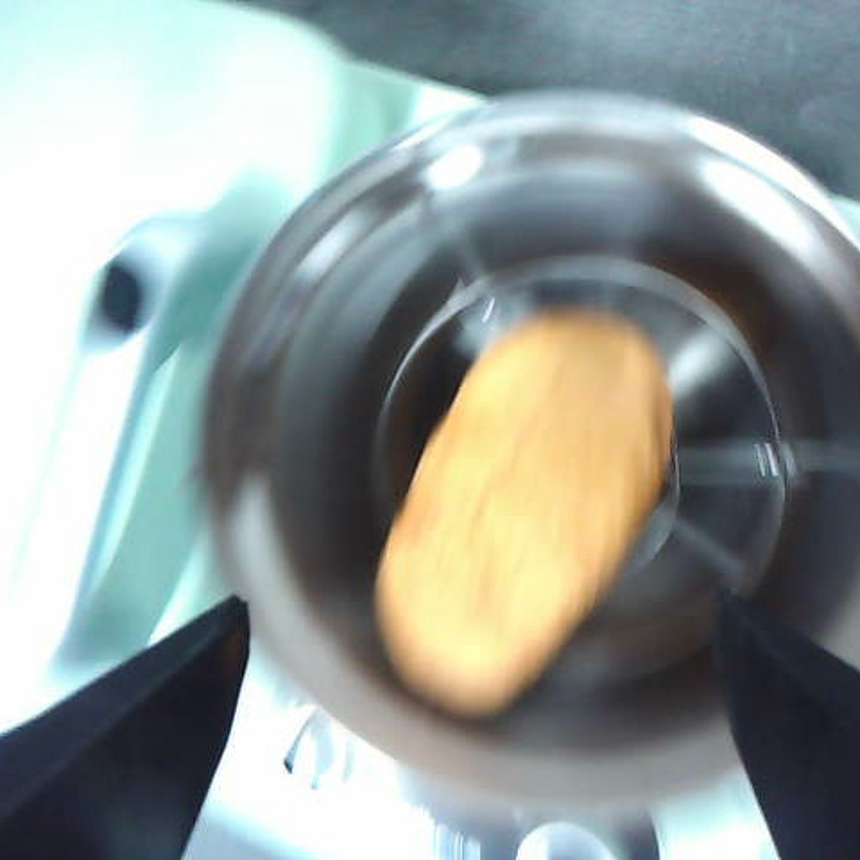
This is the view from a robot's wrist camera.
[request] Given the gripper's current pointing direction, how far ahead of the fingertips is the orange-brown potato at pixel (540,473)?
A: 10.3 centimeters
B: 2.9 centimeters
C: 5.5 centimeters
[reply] C
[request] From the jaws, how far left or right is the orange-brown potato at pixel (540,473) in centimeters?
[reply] right by 1.2 centimeters
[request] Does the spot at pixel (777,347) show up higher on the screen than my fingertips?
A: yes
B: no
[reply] A
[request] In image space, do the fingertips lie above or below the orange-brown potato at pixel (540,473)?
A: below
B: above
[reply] A
